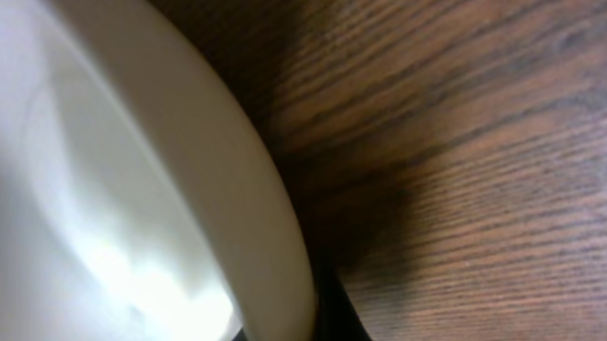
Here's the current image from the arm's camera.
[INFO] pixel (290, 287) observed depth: 69 mm
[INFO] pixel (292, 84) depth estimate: 78 mm
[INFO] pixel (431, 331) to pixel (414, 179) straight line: 44 mm
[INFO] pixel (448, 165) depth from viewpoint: 71 mm
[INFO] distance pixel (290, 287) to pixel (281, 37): 57 mm
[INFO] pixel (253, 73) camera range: 82 mm
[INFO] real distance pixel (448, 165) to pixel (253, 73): 51 mm
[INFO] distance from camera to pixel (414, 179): 75 mm
